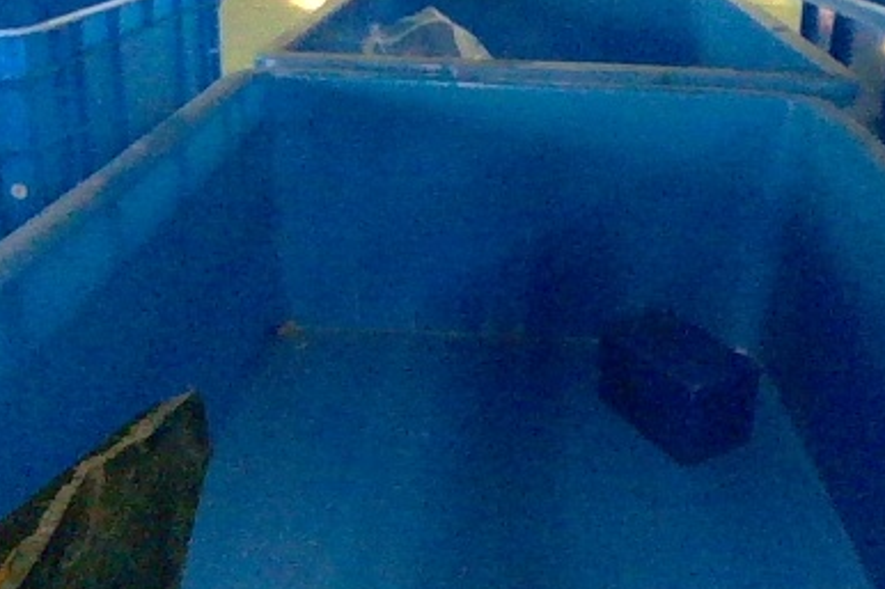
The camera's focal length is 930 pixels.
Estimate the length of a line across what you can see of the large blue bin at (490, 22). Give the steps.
Physical size: about 33.9 cm
Endpoints: (320, 12), (800, 41)
Size in pixels = sqrt((800 - 320)^2 + (41 - 12)^2) = 481 px
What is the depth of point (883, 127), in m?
0.751
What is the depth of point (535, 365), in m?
0.527
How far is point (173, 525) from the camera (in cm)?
9.5
